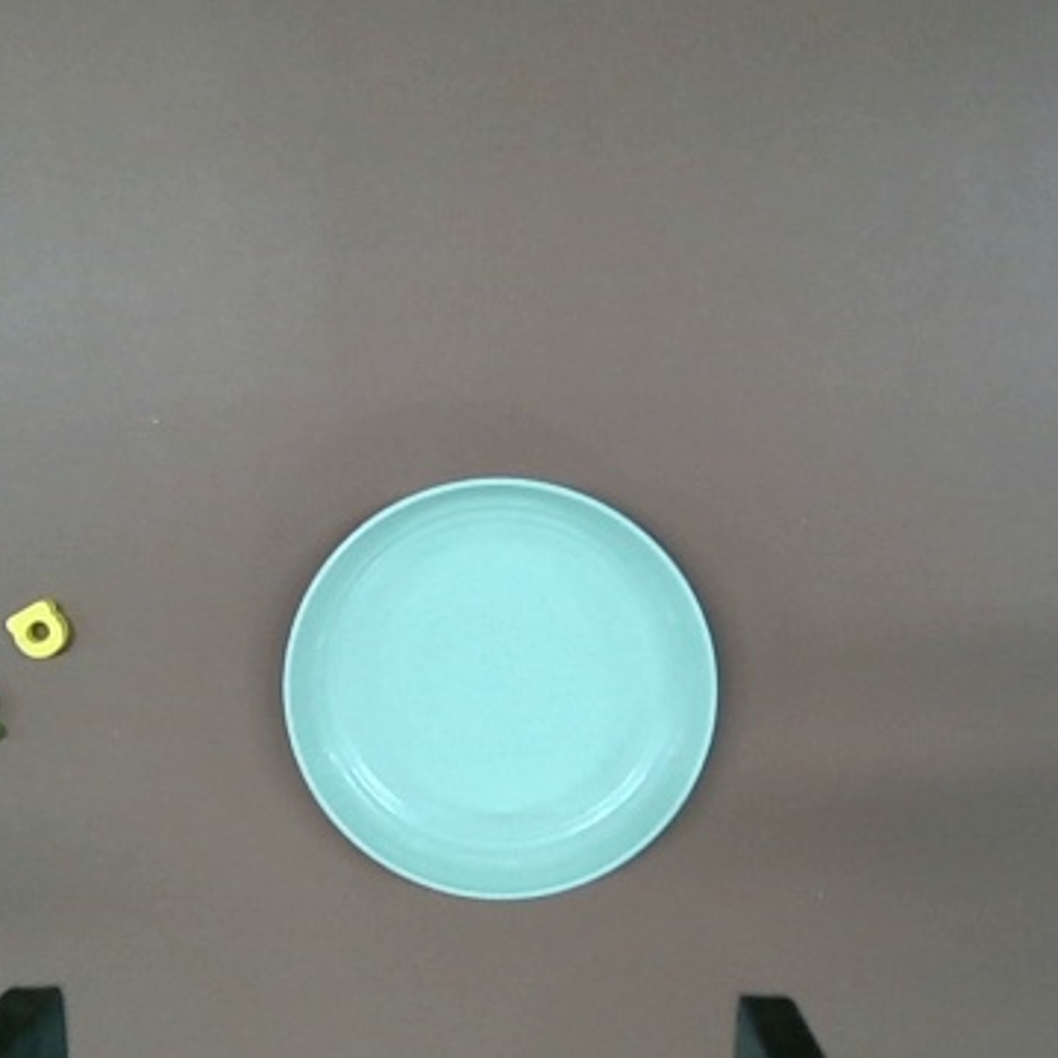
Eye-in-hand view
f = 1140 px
In this image, is the blue plate at <501, 653> narrower than 10 centimeters?
=> nope
